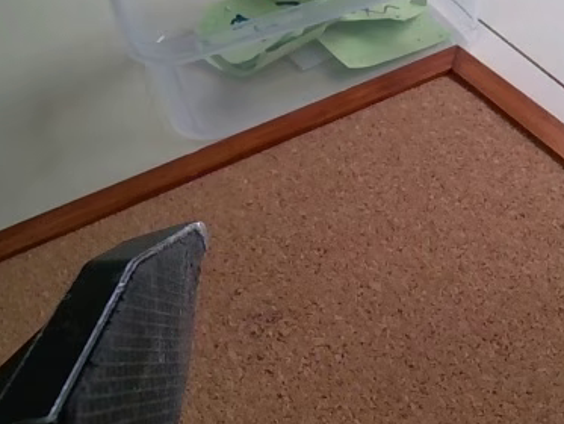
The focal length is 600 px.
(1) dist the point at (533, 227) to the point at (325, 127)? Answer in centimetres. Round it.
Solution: 12 centimetres.
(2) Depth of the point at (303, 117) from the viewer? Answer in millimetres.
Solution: 315 millimetres.
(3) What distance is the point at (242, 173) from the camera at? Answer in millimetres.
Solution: 297 millimetres.
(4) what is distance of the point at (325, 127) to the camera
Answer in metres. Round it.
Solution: 0.31 metres.
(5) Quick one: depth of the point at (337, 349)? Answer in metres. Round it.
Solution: 0.22 metres.
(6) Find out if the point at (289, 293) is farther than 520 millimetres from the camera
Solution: No.
